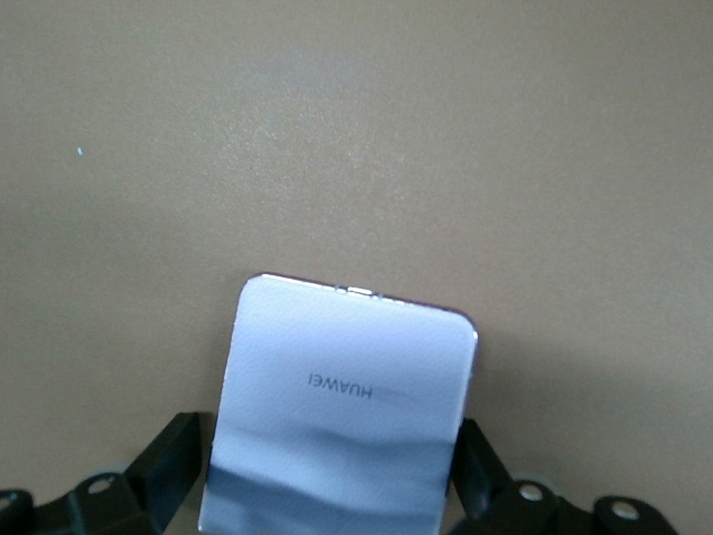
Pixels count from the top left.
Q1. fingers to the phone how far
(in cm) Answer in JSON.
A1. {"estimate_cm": 4.3}

